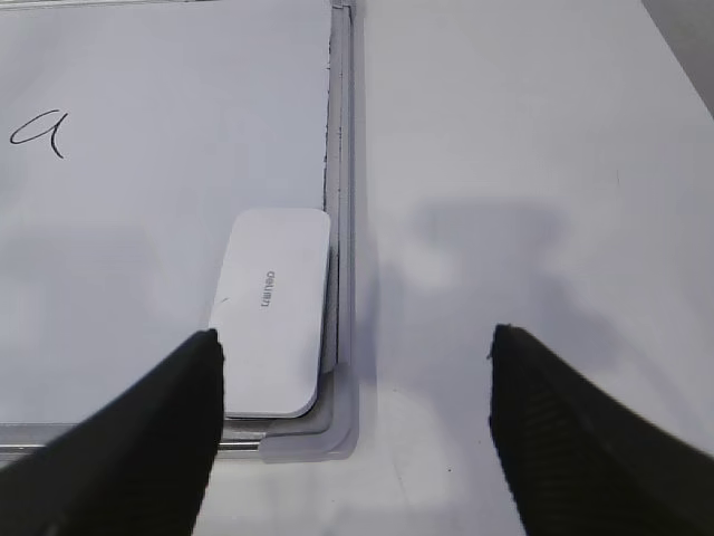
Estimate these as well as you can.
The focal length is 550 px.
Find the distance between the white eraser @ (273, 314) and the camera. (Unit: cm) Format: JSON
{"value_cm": 30.2}
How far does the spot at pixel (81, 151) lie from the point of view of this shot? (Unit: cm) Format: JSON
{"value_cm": 42.8}
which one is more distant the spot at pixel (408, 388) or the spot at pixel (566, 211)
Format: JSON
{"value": "spot at pixel (566, 211)"}
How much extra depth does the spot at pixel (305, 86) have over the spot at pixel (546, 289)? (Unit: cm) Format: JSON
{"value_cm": 11.0}
